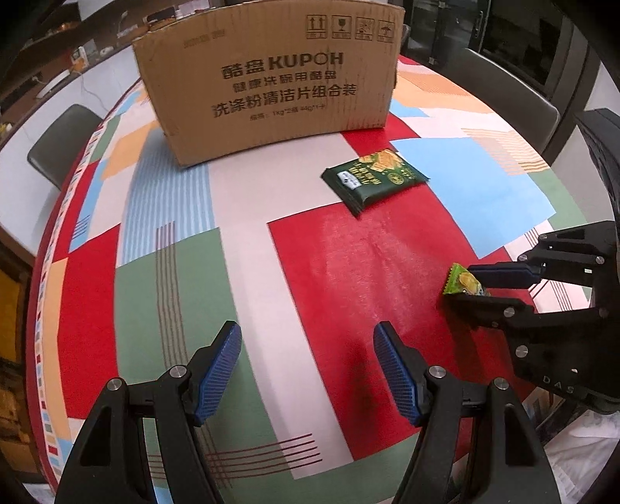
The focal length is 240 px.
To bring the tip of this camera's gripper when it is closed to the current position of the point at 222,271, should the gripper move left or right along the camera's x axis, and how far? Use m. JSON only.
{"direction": "left", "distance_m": 0.059}

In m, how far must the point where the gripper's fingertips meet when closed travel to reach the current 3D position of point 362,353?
0.038

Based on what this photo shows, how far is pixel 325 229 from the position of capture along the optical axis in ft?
0.569

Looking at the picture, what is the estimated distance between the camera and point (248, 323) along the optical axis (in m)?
0.144

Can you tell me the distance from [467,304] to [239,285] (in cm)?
15.1

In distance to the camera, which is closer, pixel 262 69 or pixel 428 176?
pixel 262 69

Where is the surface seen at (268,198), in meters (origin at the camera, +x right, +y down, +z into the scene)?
(-0.032, -0.053, 0.189)

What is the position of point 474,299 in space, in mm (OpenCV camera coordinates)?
(102, 22, 119)

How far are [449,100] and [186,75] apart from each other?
42.6 centimetres

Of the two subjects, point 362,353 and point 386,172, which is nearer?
point 362,353

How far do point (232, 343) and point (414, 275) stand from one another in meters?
0.125

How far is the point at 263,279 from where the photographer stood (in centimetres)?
15.7

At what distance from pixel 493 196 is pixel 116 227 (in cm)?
39.7

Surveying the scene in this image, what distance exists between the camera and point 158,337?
13.8 cm

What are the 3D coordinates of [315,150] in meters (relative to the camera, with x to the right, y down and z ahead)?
(0.008, -0.111, 0.216)

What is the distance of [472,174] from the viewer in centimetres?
20.5

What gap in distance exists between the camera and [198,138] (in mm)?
183

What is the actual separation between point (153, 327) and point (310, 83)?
0.774ft

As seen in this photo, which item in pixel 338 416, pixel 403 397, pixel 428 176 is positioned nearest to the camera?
pixel 403 397

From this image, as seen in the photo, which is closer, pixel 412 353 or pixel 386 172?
pixel 412 353

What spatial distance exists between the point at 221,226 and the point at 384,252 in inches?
4.94

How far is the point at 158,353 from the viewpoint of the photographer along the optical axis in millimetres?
133

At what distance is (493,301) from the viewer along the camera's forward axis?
106 millimetres

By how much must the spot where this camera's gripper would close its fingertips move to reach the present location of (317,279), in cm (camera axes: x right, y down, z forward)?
(0.7, -2.4, 2.6)

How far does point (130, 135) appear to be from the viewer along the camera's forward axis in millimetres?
280

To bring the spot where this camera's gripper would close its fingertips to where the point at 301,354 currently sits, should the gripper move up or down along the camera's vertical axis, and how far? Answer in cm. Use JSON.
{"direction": "down", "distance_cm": 1.9}

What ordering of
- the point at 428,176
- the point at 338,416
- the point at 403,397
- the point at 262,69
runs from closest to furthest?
the point at 403,397 → the point at 338,416 → the point at 262,69 → the point at 428,176
